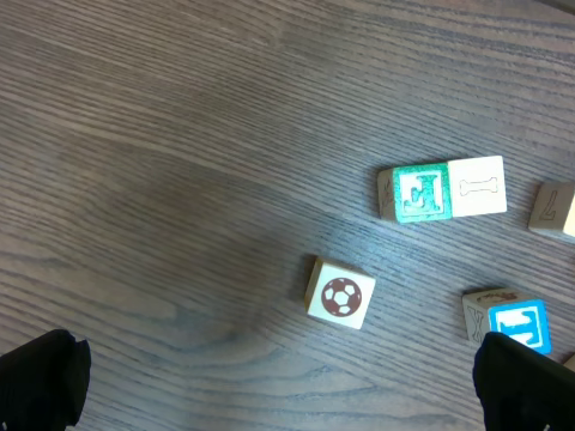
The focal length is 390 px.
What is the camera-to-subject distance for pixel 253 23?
239 millimetres

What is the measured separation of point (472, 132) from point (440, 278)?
92 mm

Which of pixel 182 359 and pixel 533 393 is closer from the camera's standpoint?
pixel 533 393

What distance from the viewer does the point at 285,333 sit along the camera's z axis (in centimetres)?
24.2

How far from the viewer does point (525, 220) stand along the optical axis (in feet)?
0.81

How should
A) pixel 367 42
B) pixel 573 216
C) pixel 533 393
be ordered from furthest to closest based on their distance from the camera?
pixel 367 42 > pixel 573 216 > pixel 533 393

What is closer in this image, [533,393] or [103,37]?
[533,393]

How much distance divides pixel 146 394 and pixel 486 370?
0.710 feet

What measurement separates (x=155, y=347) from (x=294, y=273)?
99 mm

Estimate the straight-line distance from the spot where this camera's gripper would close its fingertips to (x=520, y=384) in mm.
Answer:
54

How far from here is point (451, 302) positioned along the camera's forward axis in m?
0.25

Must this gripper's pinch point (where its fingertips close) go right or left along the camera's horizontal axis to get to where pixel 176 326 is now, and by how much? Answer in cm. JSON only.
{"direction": "left", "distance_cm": 6.3}

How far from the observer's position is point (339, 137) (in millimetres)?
242

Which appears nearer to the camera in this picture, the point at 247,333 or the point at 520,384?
the point at 520,384

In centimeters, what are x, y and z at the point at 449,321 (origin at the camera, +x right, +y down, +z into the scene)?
(10.1, 6.6, 24.7)

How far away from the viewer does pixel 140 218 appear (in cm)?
23.7

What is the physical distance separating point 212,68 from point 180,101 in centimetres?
2.8

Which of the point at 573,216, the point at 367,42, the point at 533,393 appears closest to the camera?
the point at 533,393

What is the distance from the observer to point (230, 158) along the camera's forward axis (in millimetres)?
239

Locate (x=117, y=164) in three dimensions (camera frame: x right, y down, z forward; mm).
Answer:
(-106, -32, 236)

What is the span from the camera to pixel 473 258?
246mm

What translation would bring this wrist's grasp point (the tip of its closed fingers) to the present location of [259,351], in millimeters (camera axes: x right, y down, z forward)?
(-12, 51, 147)

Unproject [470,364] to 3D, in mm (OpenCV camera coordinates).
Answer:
(114, 93, 248)

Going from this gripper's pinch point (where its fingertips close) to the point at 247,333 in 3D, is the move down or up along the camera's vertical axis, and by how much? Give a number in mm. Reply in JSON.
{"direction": "down", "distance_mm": 39}

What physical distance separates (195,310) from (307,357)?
7.5 centimetres

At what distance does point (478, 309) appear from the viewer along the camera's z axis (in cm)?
22.7

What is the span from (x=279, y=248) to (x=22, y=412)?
0.566 feet
